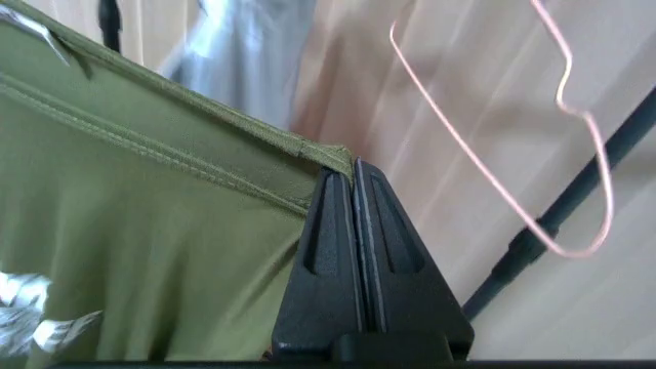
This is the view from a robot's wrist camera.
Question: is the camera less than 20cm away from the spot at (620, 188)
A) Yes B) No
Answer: B

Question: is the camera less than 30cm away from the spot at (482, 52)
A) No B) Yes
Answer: A

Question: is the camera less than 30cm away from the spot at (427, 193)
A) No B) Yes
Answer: A

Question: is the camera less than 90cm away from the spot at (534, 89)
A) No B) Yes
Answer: B

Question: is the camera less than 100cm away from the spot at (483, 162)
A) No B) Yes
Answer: B

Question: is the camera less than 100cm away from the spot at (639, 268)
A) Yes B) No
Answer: A

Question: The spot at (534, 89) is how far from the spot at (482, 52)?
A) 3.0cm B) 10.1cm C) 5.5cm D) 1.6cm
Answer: B

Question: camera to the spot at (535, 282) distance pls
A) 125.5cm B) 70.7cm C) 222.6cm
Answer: B

